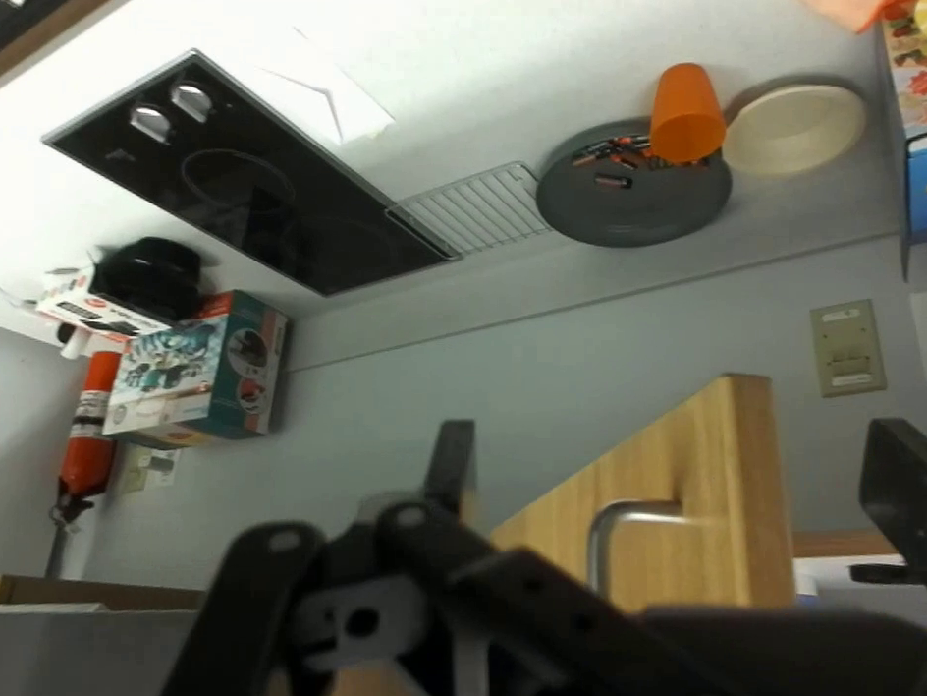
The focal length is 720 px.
If this photo were flipped top to bottom, which half would the orange cup appear in, right or left?
right

With columns numbered from the right edge, is the column shift that would bring the orange cup to the centre negative or positive?
positive

